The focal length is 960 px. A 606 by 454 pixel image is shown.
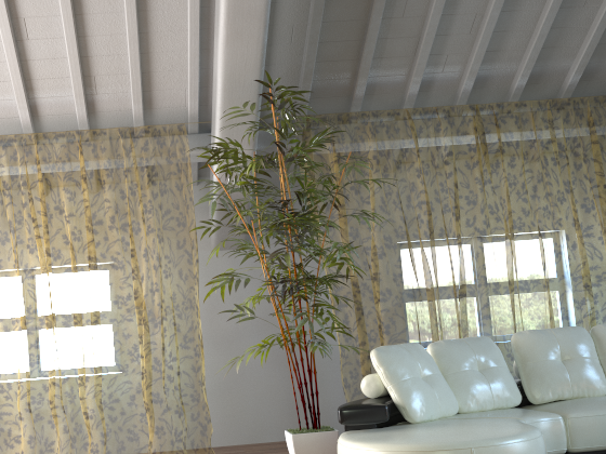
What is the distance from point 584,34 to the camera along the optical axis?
7.47 m

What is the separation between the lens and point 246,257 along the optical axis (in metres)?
6.76

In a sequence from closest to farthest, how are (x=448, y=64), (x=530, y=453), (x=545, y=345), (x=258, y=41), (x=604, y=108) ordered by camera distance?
1. (x=530, y=453)
2. (x=545, y=345)
3. (x=258, y=41)
4. (x=448, y=64)
5. (x=604, y=108)

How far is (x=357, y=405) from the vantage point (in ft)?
15.5

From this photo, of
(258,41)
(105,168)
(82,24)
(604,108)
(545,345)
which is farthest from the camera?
(105,168)

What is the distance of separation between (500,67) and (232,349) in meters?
3.12

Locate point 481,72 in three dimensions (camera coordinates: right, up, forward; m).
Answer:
(1.36, 1.19, 7.65)

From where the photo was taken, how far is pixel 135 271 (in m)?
20.1

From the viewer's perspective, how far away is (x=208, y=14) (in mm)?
6648

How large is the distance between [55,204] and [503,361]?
34.1 ft

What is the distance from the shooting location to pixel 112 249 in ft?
46.5

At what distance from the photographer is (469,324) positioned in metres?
12.8

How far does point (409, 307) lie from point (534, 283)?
1.59 metres

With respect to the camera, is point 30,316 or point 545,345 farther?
point 30,316

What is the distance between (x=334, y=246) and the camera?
19.6ft

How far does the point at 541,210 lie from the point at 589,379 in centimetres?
755

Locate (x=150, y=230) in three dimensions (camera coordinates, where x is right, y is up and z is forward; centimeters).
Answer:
(-221, -5, 1382)

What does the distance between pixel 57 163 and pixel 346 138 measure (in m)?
4.38

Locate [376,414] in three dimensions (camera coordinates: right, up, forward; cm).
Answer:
(35, -91, 470)

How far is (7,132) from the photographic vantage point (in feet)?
24.0

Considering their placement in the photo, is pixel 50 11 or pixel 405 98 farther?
pixel 405 98

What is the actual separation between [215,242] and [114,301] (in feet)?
21.5
